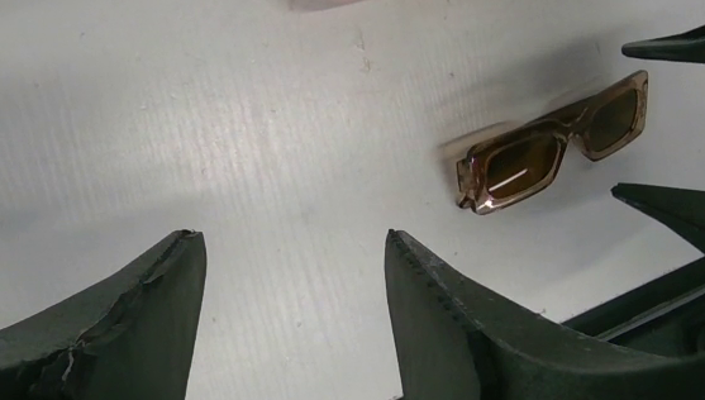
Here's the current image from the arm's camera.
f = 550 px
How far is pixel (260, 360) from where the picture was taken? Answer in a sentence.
The scene depth at pixel (260, 360) is 28.4 centimetres.
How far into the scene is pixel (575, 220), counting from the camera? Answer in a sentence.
The scene depth at pixel (575, 220) is 37.1 centimetres.
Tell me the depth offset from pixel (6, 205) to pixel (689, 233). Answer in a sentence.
The front-to-back separation from pixel (6, 205) back to pixel (689, 233) is 8.5 centimetres.
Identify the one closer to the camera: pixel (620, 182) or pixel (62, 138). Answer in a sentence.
From the camera's viewpoint, the closer of pixel (620, 182) and pixel (62, 138) is pixel (62, 138).
